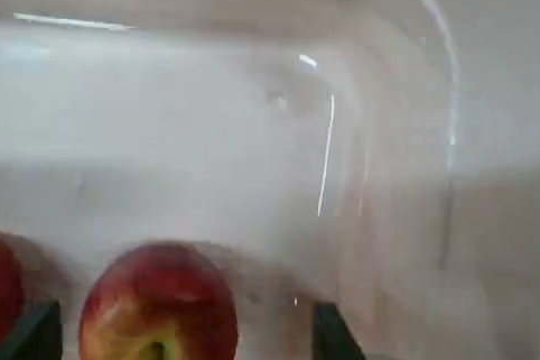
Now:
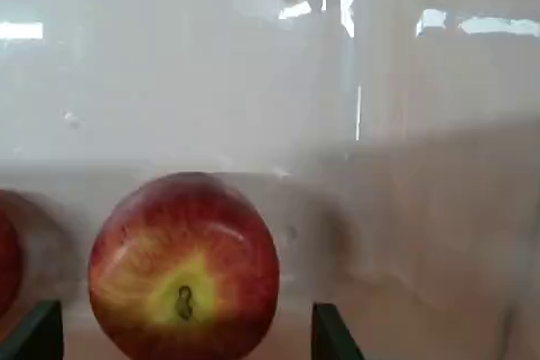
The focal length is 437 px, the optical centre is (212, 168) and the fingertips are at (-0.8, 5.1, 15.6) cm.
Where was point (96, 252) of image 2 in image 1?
[89, 308]
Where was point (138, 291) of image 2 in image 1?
[119, 344]
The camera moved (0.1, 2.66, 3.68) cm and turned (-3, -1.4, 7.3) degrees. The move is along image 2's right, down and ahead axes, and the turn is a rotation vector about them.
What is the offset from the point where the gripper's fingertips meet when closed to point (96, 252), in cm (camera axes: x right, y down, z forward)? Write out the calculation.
Same point in image 1: (89, 308)
Lens distortion: small
Corrected for the turn = (89, 308) rotated by (3, 1.4, -7.3) degrees = (119, 296)
Parallax in y = 296 - 252 = 44 px
Pixels from centre = 296 - 168 = 128 px
Depth = (focal length · move down - pixels from centre · move ahead) / parallax = (437 · 2.66 - 128 · 3.68) / 44 = (1162.42 - 471.04) / 44 = 691.38 / 44 = 15.7 cm
Right of the camera = (x - centre x) · depth / focal length = (96 - 212) · 15.7 / 437 = -4.2 cm
Down from the camera = (y - centre y) · depth / focal length = (252 - 168) · 15.7 / 437 = 3.0 cm
Offset = (right, down, depth) - fingertips = (-4.2, 3.0, 15.7) - (-0.8, 5.1, 15.6) = (-3.4, -2.1, 0.1) cm
Between the fingers? no
